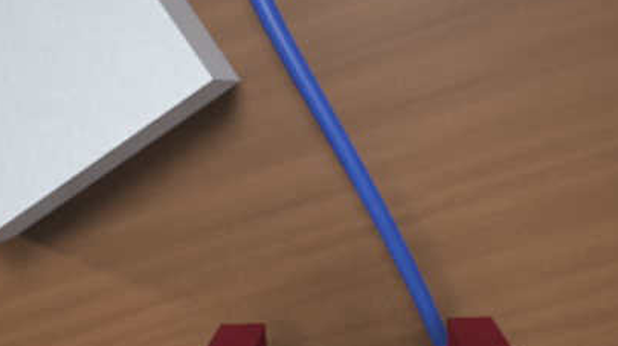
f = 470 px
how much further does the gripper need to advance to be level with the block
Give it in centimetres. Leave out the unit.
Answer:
1.5
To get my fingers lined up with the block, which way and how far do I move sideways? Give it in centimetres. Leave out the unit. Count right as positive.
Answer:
-8.1
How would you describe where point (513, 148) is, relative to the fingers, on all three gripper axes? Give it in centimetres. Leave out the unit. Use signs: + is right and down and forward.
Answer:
+5.3, -4.6, +4.0
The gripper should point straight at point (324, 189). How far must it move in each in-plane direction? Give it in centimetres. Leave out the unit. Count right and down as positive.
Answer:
-1.1, -3.2
